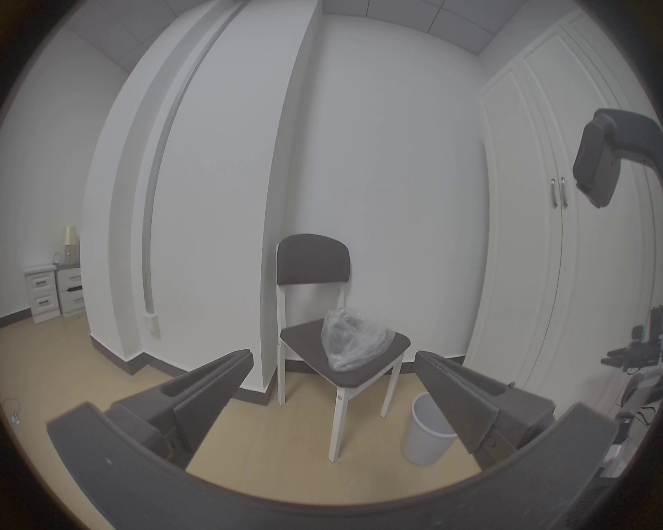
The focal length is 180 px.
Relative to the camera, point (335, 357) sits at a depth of 44.0 centimeters.
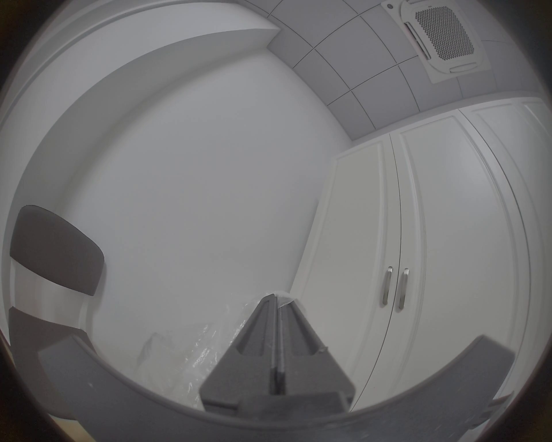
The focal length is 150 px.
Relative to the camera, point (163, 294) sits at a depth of 48.1 centimeters.
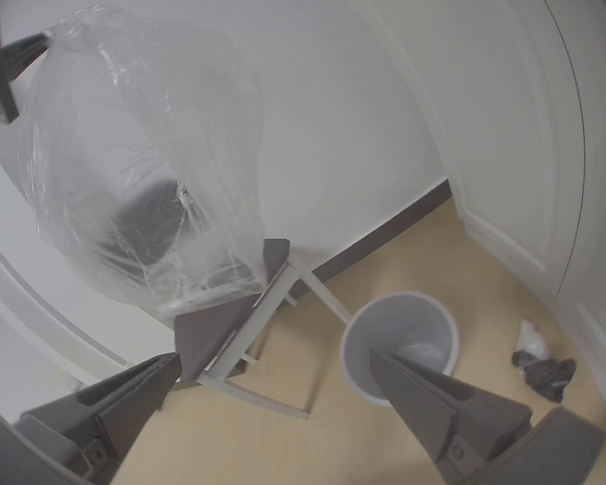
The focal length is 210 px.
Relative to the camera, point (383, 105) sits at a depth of 61.0 centimeters.
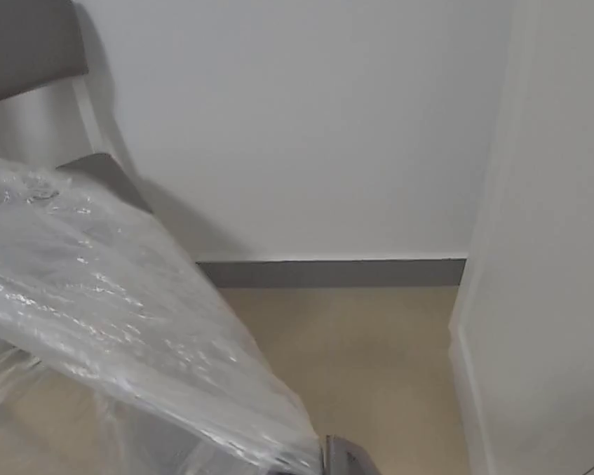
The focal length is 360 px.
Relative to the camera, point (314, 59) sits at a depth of 61.3 centimeters.
